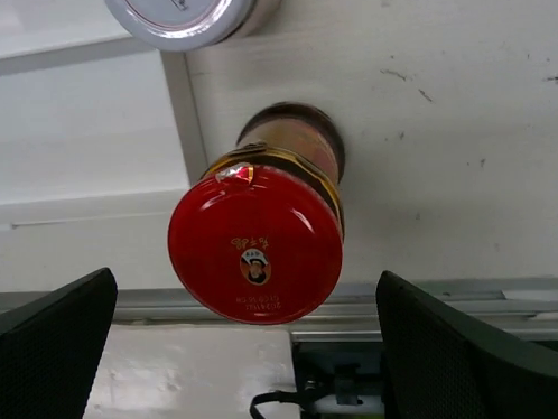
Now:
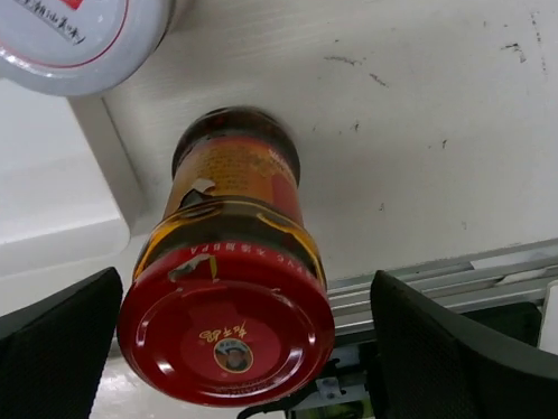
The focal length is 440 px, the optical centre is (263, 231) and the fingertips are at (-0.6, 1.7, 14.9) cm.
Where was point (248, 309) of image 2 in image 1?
[273, 223]
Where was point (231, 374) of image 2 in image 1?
[250, 285]
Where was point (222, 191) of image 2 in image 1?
[270, 145]
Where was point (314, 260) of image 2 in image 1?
[336, 207]
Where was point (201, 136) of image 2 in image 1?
[263, 119]
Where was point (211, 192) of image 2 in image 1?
[260, 147]
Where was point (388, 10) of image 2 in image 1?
[440, 35]
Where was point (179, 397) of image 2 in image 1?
[206, 298]
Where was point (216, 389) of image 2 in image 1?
[237, 298]
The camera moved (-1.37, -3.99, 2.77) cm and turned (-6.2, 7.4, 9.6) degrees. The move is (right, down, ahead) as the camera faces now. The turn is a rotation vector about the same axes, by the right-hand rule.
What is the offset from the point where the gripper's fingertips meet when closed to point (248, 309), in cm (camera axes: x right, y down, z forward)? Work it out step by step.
In image 1: (273, 223)
Lens distortion: small
Without the rotation = (273, 223) rotated by (6.2, -7.4, -9.6) degrees = (211, 178)
Parallax in y = 178 - 309 = -131 px
Pixels from centre = 178 - 231 = -53 px
Depth = (focal length * move down - pixels from centre * move ahead) / parallax = (440 * (-3.99) - (-53) * 2.77) / (-131) = (-1755.6 - (-146.81)) / (-131) = -1608.79 / (-131) = 12.3 cm
Right of the camera = (x - centre x) * depth / focal length = (248 - 263) * 12.3 / 440 = -0.4 cm
Down from the camera = (y - centre y) * depth / focal length = (309 - 231) * 12.3 / 440 = 2.2 cm
From the fingertips = (right, down, depth) - fingertips = (-0.4, 2.2, 12.3) - (-0.6, 1.7, 14.9) = (0.2, 0.5, -2.6) cm
Would the fingertips close on that exact spot? maybe
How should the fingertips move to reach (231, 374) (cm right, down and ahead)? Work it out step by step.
In image 1: (250, 285)
Lens distortion: small
Without the rotation = (250, 285) rotated by (6.2, -7.4, -9.6) degrees = (198, 244)
Parallax in y = 244 - 374 = -130 px
Pixels from centre = 244 - 231 = 13 px
Depth = (focal length * move down - pixels from centre * move ahead) / parallax = (440 * (-3.99) - 13 * 2.77) / (-130) = (-1755.6 - 36.01) / (-130) = -1791.61 / (-130) = 13.8 cm
Right of the camera = (x - centre x) * depth / focal length = (231 - 263) * 13.8 / 440 = -1.0 cm
Down from the camera = (y - centre y) * depth / focal length = (374 - 231) * 13.8 / 440 = 4.5 cm
From the fingertips = (right, down, depth) - fingertips = (-1.0, 4.5, 13.8) - (-0.6, 1.7, 14.9) = (-0.4, 2.8, -1.1) cm
Would the fingertips close on that exact spot? maybe
